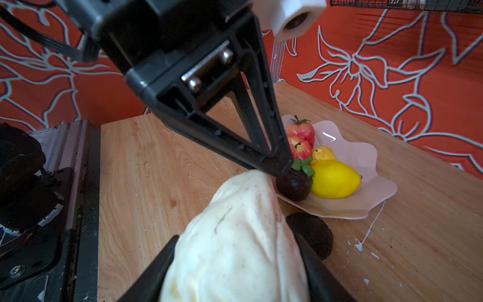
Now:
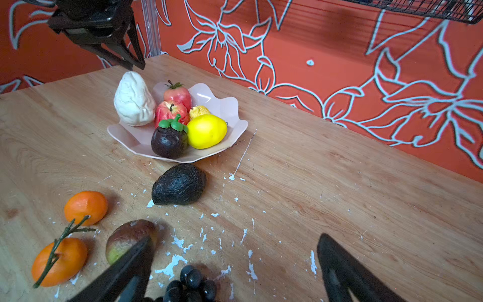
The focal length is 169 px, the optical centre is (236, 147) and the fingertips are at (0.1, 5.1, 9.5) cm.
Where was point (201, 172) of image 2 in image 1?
[330, 233]
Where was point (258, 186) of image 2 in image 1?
[400, 276]
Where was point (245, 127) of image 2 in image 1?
[393, 191]
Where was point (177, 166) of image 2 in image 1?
[303, 215]
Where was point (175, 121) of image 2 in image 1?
[305, 164]
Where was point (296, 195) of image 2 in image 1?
out of view
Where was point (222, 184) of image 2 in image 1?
[346, 251]
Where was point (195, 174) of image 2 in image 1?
[326, 234]
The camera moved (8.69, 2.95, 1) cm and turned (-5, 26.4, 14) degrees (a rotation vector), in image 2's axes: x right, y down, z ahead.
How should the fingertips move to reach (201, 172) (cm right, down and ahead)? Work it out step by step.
In image 1: (330, 233)
Lens distortion: small
Corrected for the turn = (330, 233) rotated by (5, -26.4, -14) degrees = (256, 192)
Disparity in x = 256 - 201 = 55 px
Pixels from centre = 256 - 236 = 20 px
Depth = (focal length * move right - pixels from centre * move ahead) / disparity = (169 * 8.69 - 20 * 1) / 55 = (1468.61 - 20) / 55 = 1448.61 / 55 = 26.3 cm
Right of the camera ~ -5.5 cm
Down from the camera ~ 3.7 cm
Offset = (right, down, depth) - fingertips = (-5.5, 3.7, 26.3) - (0.1, 5.1, 9.5) = (-5.6, -1.4, 16.8) cm
Would closing now pinch that exact spot? no
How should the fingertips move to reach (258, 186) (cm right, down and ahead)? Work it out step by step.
In image 1: (400, 276)
Lens distortion: small
Corrected for the turn = (400, 276) rotated by (5, -26.4, -14) degrees = (302, 203)
Disparity in x = 302 - 258 = 44 px
Pixels from centre = 302 - 236 = 66 px
Depth = (focal length * move right - pixels from centre * move ahead) / disparity = (169 * 8.69 - 66 * 1) / 44 = (1468.61 - 66) / 44 = 1402.61 / 44 = 31.9 cm
Right of the camera ~ 4.2 cm
Down from the camera ~ 6.8 cm
Offset = (right, down, depth) - fingertips = (4.2, 6.8, 31.9) - (0.1, 5.1, 9.5) = (4.1, 1.7, 22.4) cm
Would closing now pinch that exact spot? no
